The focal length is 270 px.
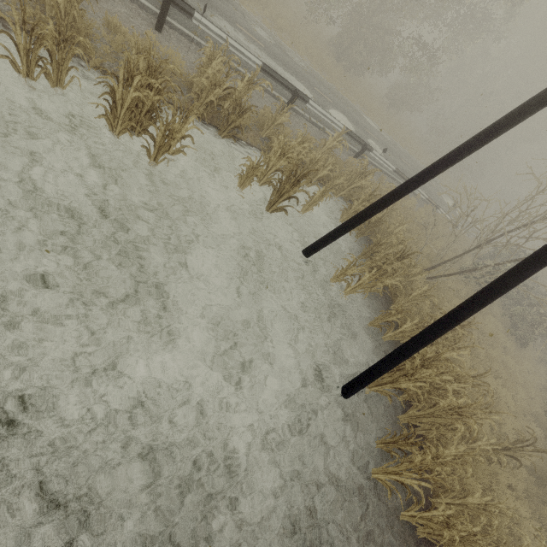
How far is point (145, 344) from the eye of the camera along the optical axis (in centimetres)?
434

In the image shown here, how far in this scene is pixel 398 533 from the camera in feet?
17.8

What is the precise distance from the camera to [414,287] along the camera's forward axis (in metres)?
10.5

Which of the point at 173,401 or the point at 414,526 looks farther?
the point at 414,526

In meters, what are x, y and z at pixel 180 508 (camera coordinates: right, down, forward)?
(-1.23, 3.11, 3.63)

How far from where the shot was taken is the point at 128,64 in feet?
15.5

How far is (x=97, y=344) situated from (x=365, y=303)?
7333 millimetres

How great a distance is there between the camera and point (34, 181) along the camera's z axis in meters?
4.50

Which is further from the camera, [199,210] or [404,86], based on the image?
[404,86]

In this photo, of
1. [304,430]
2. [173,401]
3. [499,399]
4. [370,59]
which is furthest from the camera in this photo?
[370,59]

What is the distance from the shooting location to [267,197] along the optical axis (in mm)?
8398

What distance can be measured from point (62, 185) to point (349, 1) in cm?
2767

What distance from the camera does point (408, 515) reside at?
5.53 metres

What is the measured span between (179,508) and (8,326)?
3.23m

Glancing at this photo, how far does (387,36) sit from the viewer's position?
2272 cm

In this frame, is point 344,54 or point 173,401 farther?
point 344,54

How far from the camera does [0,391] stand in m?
3.17

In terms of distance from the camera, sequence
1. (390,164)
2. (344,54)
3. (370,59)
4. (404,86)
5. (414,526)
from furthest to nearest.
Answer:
(404,86) > (370,59) > (344,54) > (390,164) > (414,526)

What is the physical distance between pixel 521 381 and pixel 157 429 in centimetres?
1707

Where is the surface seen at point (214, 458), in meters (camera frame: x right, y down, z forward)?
(-0.90, 2.80, 4.14)

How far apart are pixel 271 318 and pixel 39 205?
4.61 meters

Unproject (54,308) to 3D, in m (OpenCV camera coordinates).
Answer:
(-3.09, 0.50, 3.85)
